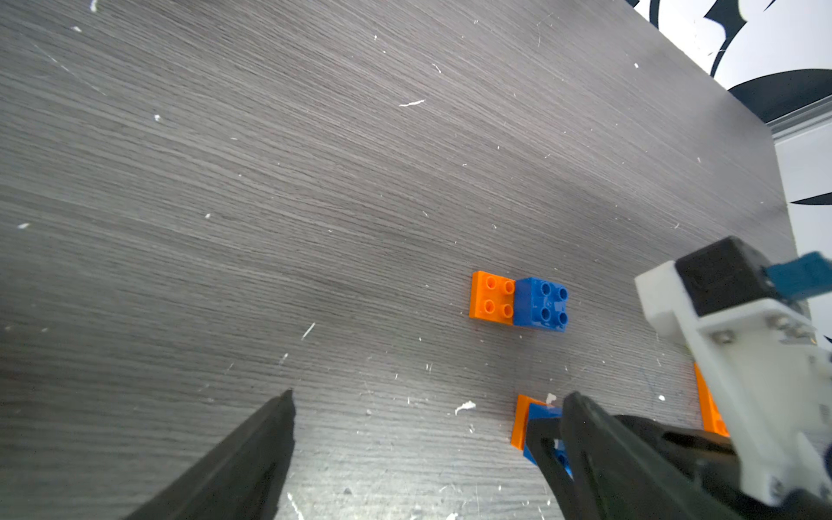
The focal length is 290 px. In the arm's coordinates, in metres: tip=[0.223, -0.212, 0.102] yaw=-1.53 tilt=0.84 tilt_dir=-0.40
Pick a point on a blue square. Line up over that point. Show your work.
Blue square: at (541, 297)
Going straight down, the gripper lands at: (356, 381)
Gap right in the image ≈ 0.121 m
Gap up in the image ≈ 0.049 m
Image right, in the arm's axes = (cos(yaw), sin(yaw)) = (cos(-1.53), sin(-1.53)) = (0.041, -0.999)
Image up, in the arm's axes = (-sin(yaw), cos(yaw)) = (0.999, 0.041)
Move = gap right · image right + gap up · image up = 0.121 · (0.041, -0.999) + 0.049 · (0.999, 0.041) = (0.054, -0.119) m
Target = tip + move = (0.223, -0.212) + (0.054, -0.119) = (0.277, -0.331) m
Length of the move = √(0.054² + (-0.119)²) = 0.131 m
Lined up already (within 0.02 m)? 0.131 ≥ 0.02, so no
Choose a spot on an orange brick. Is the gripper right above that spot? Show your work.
Orange brick: at (492, 289)
Going straight down, the gripper lands at: (356, 381)
Gap right in the image ≈ 0.094 m
Gap up in the image ≈ 0.055 m
Image right, in the arm's axes = (cos(yaw), sin(yaw)) = (cos(-1.53), sin(-1.53)) = (0.041, -0.999)
Image up, in the arm's axes = (-sin(yaw), cos(yaw)) = (0.999, 0.041)
Move = gap right · image right + gap up · image up = 0.094 · (0.041, -0.999) + 0.055 · (0.999, 0.041) = (0.059, -0.092) m
Target = tip + move = (0.223, -0.212) + (0.059, -0.092) = (0.282, -0.304) m
Length of the move = √(0.059² + (-0.092)²) = 0.109 m
Lined up (within 0.02 m)? 0.109 ≥ 0.02, so no
